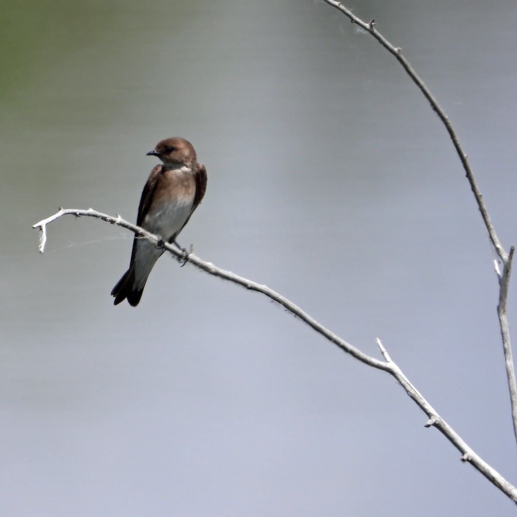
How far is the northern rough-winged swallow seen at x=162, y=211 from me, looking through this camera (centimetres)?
Roughly 75.7 cm.
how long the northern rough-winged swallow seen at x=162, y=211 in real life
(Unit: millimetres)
About 128 mm.
